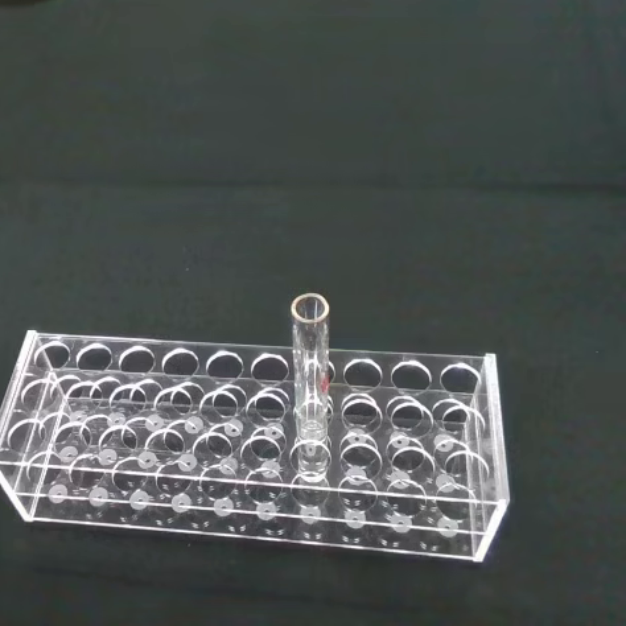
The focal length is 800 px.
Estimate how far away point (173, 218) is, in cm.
59.5
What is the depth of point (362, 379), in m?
0.434
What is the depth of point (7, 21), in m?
0.775
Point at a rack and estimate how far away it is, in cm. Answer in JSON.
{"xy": [242, 448], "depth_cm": 44.5}
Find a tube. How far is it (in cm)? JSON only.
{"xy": [312, 375], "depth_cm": 37.4}
